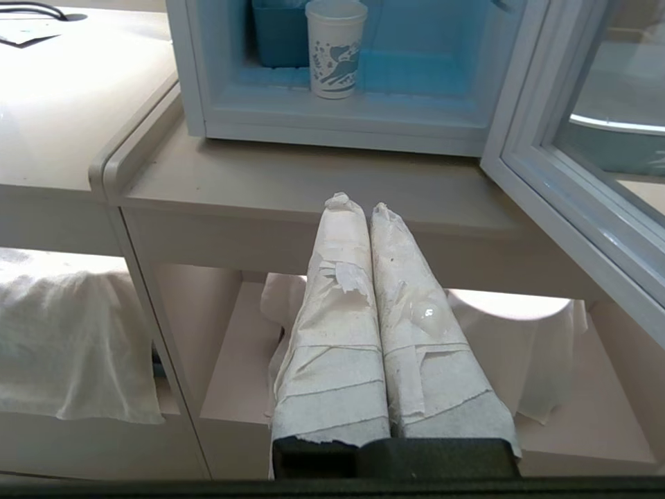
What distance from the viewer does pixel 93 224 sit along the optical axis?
51.9cm

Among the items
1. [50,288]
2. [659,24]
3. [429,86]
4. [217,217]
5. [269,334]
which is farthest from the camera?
[269,334]

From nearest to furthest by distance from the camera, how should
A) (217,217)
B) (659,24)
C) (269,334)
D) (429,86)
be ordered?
(659,24), (217,217), (429,86), (269,334)

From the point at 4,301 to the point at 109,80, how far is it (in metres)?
0.442

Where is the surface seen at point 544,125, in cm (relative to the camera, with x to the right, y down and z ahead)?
(20.9, -12.2, 44.1)

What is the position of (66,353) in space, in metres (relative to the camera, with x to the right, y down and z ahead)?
(-0.490, 0.192, 0.814)

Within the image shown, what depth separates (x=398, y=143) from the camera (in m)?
0.543

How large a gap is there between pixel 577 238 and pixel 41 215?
1.859 ft

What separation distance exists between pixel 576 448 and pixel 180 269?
2.635 ft

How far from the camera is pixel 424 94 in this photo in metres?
0.574

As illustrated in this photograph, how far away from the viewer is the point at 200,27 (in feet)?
1.555

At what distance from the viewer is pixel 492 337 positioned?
741mm

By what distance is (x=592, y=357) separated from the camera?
100.1 centimetres

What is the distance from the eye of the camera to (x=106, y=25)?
3.030 ft

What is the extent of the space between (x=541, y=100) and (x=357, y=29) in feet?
0.690

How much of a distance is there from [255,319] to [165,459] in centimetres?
36.5

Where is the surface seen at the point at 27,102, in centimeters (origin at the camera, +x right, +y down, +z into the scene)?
(-43.5, -20.9, 62.9)

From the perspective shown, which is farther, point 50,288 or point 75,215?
point 50,288

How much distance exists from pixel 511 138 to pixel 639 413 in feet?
2.543

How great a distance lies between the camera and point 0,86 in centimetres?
67.2

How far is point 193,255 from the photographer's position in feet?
1.772

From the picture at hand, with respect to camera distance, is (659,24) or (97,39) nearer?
(659,24)

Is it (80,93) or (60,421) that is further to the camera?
(60,421)
